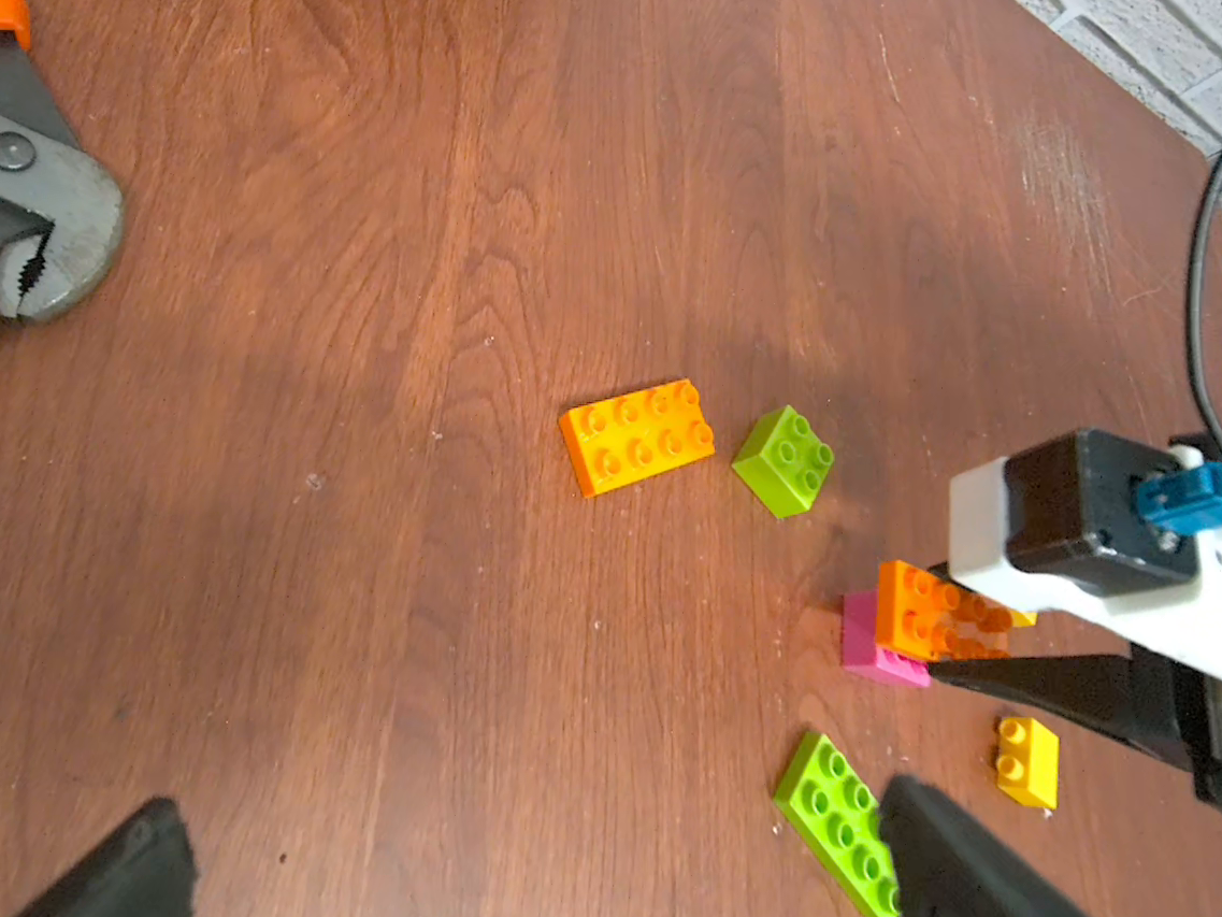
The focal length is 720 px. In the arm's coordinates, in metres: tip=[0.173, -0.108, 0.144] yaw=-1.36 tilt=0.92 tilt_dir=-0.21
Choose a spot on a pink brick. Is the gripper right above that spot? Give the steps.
Pink brick: pixel (859, 640)
Where the gripper would land: (318, 742)
Gap right in the picture ≈ 0.224 m
Gap up in the picture ≈ 0.030 m
Picture right, in the arm's axes = (cos(yaw), sin(yaw)) = (cos(-1.36), sin(-1.36)) = (0.209, -0.978)
Picture up, in the arm's axes = (-sin(yaw), cos(yaw)) = (0.978, 0.209)
Move = gap right · picture right + gap up · picture up = 0.224 · (0.209, -0.978) + 0.030 · (0.978, 0.209) = (0.076, -0.213) m
New position = tip + move = (0.173, -0.108) + (0.076, -0.213) = (0.249, -0.321) m
Length of the move = √(0.076² + (-0.213)²) = 0.226 m
Lined up (within 0.02 m)? 0.226 ≥ 0.02, so no
